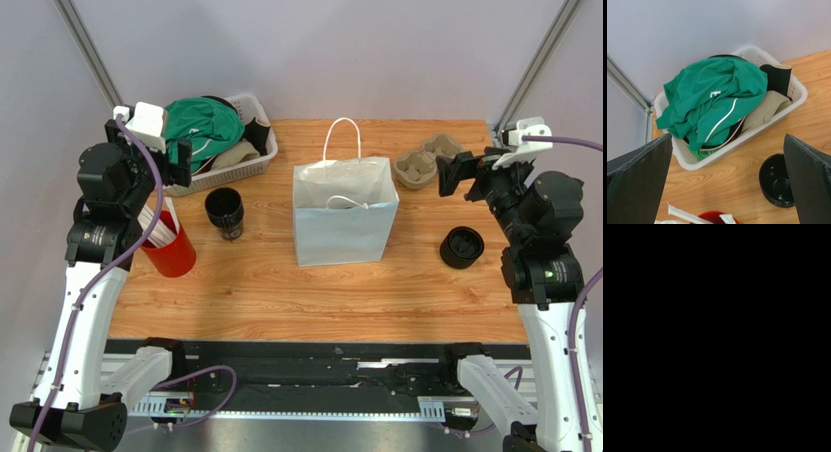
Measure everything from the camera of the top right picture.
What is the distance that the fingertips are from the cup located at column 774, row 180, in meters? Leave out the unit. 0.331
